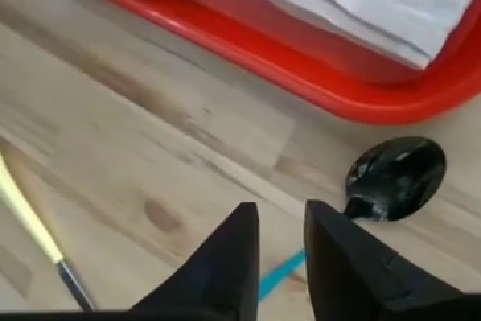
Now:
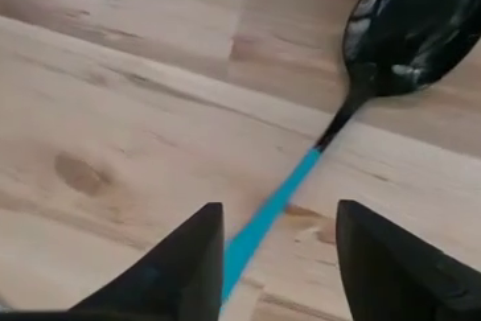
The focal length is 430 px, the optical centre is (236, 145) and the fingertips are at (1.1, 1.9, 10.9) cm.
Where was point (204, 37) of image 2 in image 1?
[259, 150]
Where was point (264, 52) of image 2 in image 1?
[296, 169]
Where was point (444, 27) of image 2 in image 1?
[409, 187]
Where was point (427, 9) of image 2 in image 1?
[401, 172]
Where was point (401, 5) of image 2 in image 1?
[386, 166]
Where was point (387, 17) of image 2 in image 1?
[376, 171]
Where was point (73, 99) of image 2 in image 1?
[167, 167]
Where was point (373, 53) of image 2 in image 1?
[365, 189]
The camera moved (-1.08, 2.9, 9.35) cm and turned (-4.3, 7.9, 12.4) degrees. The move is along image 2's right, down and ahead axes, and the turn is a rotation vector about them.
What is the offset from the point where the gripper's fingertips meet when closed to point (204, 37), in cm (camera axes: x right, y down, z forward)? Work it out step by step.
Match in image 1: (259, 150)
Lens distortion: small
Corrected for the turn = (259, 150) rotated by (4.3, -7.9, -12.4) degrees = (197, 119)
Disparity in y = 119 − 37 = 82 px
Pixels from centre = 119 − 145 = -26 px
Depth = (focal length × move down − pixels from centre × move ahead) ÷ disparity = (430 × 2.9 − (-26) × 9.35) ÷ 82 = (1247 − (-243.1)) ÷ 82 = 1490.1 ÷ 82 = 18.2 cm
Right of the camera = (x − centre x) × depth ÷ focal length = (204 − 236) × 18.2 ÷ 430 = -1.4 cm
Down from the camera = (y − centre y) × depth ÷ focal length = (37 − 145) × 18.2 ÷ 430 = -4.6 cm
From the fingertips = (right, down, depth) − fingertips = (-1.4, -4.6, 18.2) − (1.1, 1.9, 10.9) = (-2.5, -6.5, 7.3) cm
Would closing now pinch that exact spot? no
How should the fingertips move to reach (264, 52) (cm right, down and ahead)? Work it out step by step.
Match in image 1: (296, 169)
Lens distortion: small
Corrected for the turn = (296, 169) rotated by (4.3, -7.9, -12.4) degrees = (237, 130)
Disparity in y = 130 − 52 = 78 px
Pixels from centre = 130 − 145 = -15 px
Depth = (focal length × move down − pixels from centre × move ahead) ÷ disparity = (430 × 2.9 − (-15) × 9.35) ÷ 78 = (1247 − (-140.25)) ÷ 78 = 1387.25 ÷ 78 = 17.8 cm
Right of the camera = (x − centre x) × depth ÷ focal length = (264 − 236) × 17.8 ÷ 430 = 1.2 cm
Down from the camera = (y − centre y) × depth ÷ focal length = (52 − 145) × 17.8 ÷ 430 = -3.8 cm
From the fingertips = (right, down, depth) − fingertips = (1.2, -3.8, 17.8) − (1.1, 1.9, 10.9) = (0.1, -5.7, 6.9) cm
Would closing now pinch that exact spot? no
